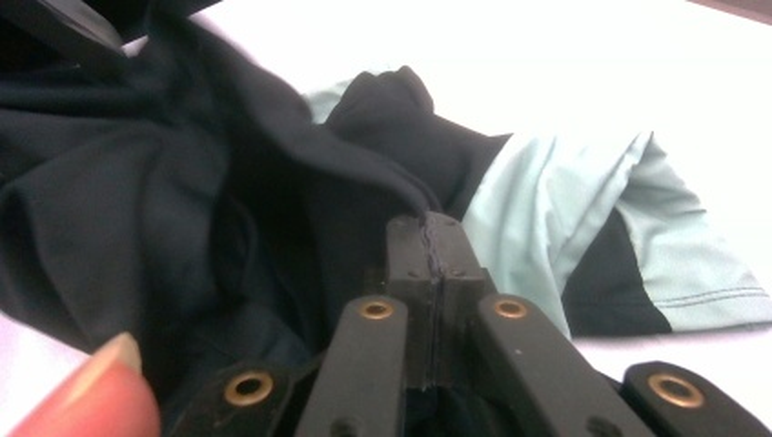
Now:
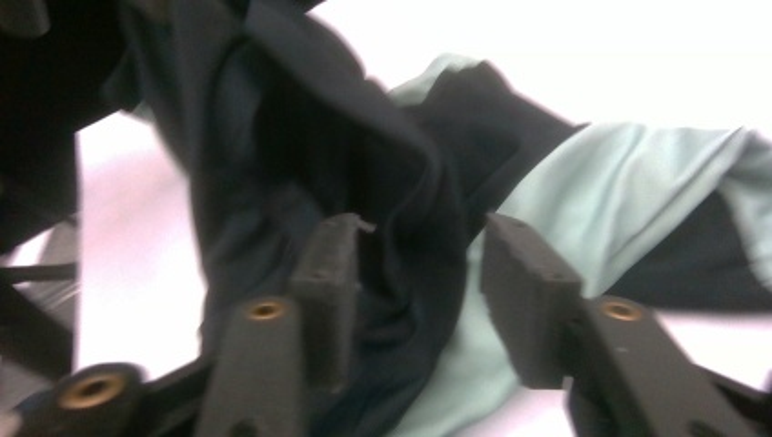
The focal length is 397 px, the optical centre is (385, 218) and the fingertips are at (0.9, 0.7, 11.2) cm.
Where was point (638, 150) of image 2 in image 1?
[554, 161]
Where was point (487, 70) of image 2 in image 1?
[405, 77]
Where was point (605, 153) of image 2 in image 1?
[529, 167]
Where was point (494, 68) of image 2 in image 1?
[414, 76]
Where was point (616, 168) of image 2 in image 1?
[539, 181]
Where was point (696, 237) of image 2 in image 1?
[596, 259]
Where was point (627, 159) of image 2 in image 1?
[547, 170]
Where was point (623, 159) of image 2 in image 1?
[544, 171]
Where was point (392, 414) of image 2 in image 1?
out of view
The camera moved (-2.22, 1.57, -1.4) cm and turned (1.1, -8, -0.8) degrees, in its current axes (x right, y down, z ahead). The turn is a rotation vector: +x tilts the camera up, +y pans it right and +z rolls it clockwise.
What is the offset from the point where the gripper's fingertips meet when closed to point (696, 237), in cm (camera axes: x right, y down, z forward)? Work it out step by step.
Match in image 1: (596, 259)
Lens distortion: small
Without the rotation = (596, 259) rotated by (-1.1, 8, 0.8) degrees = (673, 274)
Disparity in y = 274 − 237 = 37 px
Pixels from centre = 274 − 218 = 56 px
Depth = (focal length × move down − pixels from centre × move ahead) ÷ disparity = (397 × 1.57 − 56 × (-1.4)) ÷ 37 = (623.29 − (-78.4)) ÷ 37 = 701.69 ÷ 37 = 19.0 cm
Right of the camera ≈ 15.1 cm
Down from the camera ≈ 0.9 cm
Offset = (right, down, depth) − fingertips = (15.1, 0.9, 19.0) − (0.9, 0.7, 11.2) = (14.2, 0.2, 7.8) cm
Between the fingers? no
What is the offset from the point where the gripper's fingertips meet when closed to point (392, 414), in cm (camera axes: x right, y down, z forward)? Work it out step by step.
Match in image 1: out of view, so can't triangulate
Depth ≈ 16.6 cm
Right of the camera = (x − centre x) × depth ÷ focal length = (392 − 385) × 16.6 ÷ 397 = 0.3 cm
Down from the camera = (y − centre y) × depth ÷ focal length = (414 − 218) × 16.6 ÷ 397 = 8.2 cm
Offset = (right, down, depth) − fingertips = (0.3, 8.2, 16.6) − (0.9, 0.7, 11.2) = (-0.6, 7.5, 5.4) cm
Between the fingers? no
